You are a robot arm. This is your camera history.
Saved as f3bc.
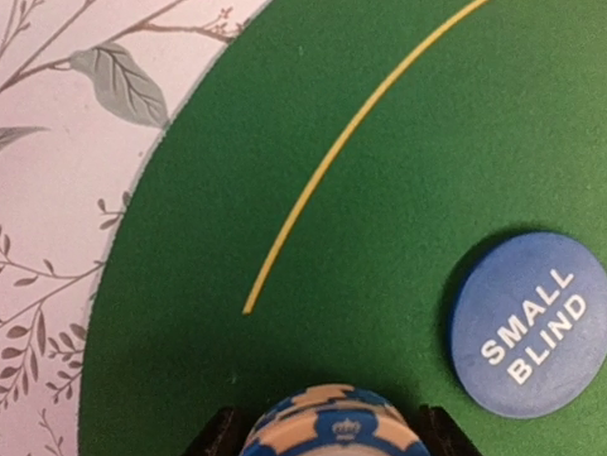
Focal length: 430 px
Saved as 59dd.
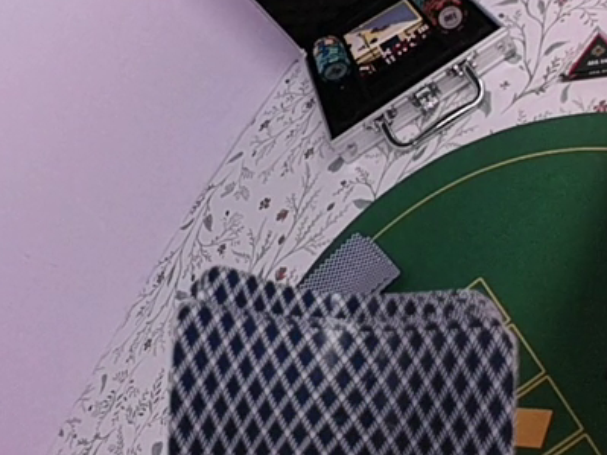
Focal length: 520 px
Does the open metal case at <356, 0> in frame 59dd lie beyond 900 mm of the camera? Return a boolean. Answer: False
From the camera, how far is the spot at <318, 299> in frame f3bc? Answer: It's roughly 99 mm from the lens.
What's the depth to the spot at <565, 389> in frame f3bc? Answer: It's roughly 93 mm from the lens.
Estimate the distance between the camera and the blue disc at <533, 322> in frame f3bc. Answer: Its depth is about 94 mm.
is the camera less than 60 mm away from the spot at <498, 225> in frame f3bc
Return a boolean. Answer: False
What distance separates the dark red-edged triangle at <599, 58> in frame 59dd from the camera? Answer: Looks like 377 mm.
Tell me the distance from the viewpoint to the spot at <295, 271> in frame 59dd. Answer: Somewhere near 480 mm.
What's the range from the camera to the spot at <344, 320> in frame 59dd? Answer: Maybe 70 mm.
